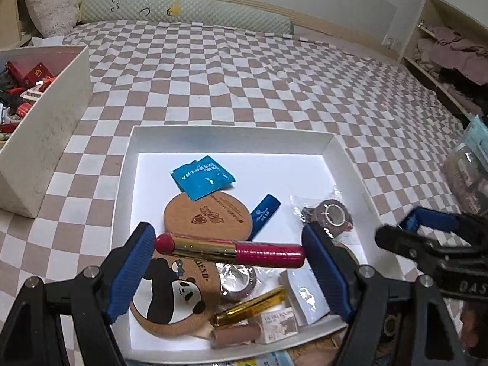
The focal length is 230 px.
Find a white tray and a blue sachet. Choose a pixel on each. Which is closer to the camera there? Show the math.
White tray: at (228, 137), depth ≈ 32.5 cm
Blue sachet: at (202, 176), depth ≈ 29.3 cm
Comparison: 29.3 < 32.5
Closer to the camera: blue sachet
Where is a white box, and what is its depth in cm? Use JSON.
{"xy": [42, 152], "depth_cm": 22.3}
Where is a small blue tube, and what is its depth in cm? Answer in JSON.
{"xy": [265, 213], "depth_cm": 27.1}
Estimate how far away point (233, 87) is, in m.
0.462
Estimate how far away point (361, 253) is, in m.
0.263
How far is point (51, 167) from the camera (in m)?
0.253
